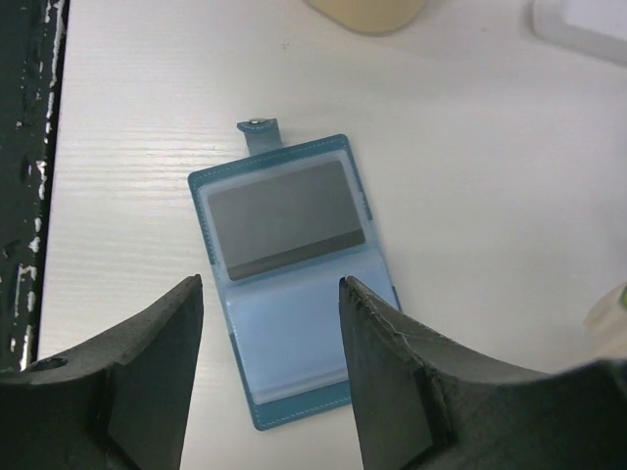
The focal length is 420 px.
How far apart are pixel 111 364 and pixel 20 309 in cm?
21.7

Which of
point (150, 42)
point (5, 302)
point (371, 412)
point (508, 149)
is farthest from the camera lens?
point (508, 149)

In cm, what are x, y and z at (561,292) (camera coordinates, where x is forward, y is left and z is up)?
(28.2, -15.6, -3.6)

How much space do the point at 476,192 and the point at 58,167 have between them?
0.875 feet

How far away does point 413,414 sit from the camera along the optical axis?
73mm

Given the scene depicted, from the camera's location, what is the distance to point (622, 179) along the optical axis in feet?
0.979

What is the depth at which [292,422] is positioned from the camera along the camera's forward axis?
247 millimetres

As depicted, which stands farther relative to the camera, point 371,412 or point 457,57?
point 457,57

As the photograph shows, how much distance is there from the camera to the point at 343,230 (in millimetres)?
261

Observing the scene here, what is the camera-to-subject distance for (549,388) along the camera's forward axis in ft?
0.142

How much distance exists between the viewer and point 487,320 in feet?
0.895

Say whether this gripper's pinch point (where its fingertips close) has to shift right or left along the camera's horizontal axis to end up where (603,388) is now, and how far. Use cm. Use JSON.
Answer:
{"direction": "right", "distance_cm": 4.0}

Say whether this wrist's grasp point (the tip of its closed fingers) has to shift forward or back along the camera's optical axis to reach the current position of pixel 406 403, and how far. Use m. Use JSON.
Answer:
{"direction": "back", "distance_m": 0.071}

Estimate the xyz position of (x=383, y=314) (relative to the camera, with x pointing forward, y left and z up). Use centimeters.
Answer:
(10.6, -1.7, -2.0)

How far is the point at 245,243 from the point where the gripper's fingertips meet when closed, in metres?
0.106

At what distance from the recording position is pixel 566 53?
1.005ft

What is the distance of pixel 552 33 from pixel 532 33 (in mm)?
12

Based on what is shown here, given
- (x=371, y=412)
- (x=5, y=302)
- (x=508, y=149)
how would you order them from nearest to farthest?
1. (x=371, y=412)
2. (x=5, y=302)
3. (x=508, y=149)

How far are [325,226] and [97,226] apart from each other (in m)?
0.140

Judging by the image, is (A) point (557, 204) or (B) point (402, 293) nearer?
(B) point (402, 293)

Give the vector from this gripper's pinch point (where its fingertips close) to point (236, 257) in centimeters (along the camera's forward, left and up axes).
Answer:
(10.0, 3.0, 0.4)

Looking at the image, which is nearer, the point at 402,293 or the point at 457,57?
the point at 402,293

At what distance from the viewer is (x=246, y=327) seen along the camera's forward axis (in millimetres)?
241

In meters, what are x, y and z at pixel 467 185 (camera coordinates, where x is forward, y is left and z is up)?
(0.283, -0.099, 0.032)

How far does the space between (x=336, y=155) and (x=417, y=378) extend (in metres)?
0.209

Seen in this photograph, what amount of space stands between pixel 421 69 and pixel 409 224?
0.350 feet

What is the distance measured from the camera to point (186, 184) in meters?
0.260
